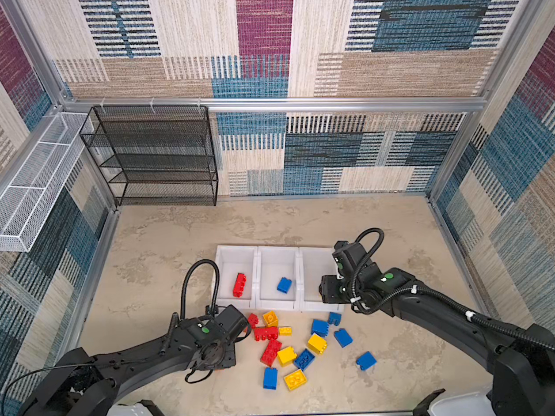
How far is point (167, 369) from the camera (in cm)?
55.2
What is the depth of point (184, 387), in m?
0.83
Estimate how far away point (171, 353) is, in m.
0.55
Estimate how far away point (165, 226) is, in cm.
115.5
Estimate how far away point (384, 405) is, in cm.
80.0
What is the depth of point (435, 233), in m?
1.12
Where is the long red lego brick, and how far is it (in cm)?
(240, 278), 99.3 cm
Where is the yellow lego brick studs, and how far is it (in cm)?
(271, 320), 89.4 cm
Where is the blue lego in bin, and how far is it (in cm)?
(284, 285), 99.6 cm
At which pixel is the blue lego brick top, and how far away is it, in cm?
(334, 319), 90.7 cm
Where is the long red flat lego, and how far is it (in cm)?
(262, 333), 87.8 cm
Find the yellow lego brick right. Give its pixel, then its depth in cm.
(316, 342), 86.6 cm
